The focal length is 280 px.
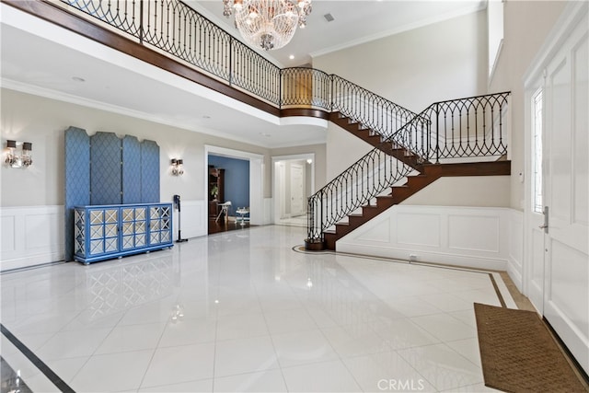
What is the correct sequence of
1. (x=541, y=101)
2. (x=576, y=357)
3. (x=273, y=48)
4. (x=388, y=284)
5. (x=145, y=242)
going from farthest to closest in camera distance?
1. (x=145, y=242)
2. (x=273, y=48)
3. (x=388, y=284)
4. (x=541, y=101)
5. (x=576, y=357)

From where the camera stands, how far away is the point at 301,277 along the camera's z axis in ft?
13.4

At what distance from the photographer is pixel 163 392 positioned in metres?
1.72

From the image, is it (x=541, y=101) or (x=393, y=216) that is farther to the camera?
(x=393, y=216)

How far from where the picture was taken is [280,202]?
35.0 ft

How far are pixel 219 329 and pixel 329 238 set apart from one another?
11.9ft

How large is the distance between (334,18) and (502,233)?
21.1 ft

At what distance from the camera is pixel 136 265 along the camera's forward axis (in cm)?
478

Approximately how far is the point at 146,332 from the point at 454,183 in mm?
4738

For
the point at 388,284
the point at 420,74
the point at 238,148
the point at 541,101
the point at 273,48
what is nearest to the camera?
the point at 541,101

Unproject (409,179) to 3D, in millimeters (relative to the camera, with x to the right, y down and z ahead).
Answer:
(2057, -295, 5039)

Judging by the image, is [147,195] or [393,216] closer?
[393,216]

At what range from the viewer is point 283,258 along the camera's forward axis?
5301 mm

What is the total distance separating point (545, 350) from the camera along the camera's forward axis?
2203 millimetres

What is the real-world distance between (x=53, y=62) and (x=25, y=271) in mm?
3180

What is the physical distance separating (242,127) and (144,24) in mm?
3069

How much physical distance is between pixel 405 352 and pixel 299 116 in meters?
5.89

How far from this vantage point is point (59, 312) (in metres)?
2.90

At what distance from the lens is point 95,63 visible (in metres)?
3.74

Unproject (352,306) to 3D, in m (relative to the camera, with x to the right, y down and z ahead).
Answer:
(0.62, 1.18, 3.05)

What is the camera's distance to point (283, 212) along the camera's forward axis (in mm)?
11547

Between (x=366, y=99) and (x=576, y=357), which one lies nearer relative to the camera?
(x=576, y=357)

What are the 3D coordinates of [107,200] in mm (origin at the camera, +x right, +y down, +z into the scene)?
(-3633, 71, 5488)
